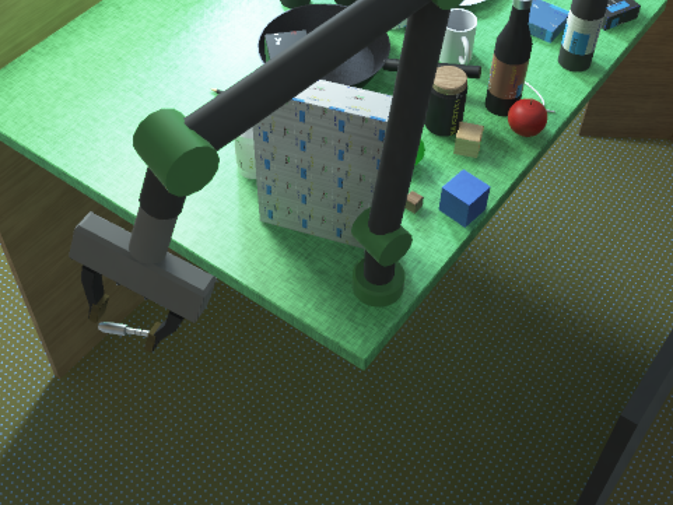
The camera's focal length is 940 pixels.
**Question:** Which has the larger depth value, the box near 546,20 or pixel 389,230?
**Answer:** The box near 546,20

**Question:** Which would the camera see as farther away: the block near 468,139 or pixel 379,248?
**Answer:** The block near 468,139

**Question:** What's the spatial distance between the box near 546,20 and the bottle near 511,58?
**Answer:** Around 0.9 feet

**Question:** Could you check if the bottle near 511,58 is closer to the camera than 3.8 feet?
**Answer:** No

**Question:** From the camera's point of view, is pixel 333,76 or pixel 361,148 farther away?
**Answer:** Pixel 333,76

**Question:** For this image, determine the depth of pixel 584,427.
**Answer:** Around 7.5 feet

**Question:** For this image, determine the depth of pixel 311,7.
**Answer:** Around 5.7 feet

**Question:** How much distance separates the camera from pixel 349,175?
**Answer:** Around 4.3 feet

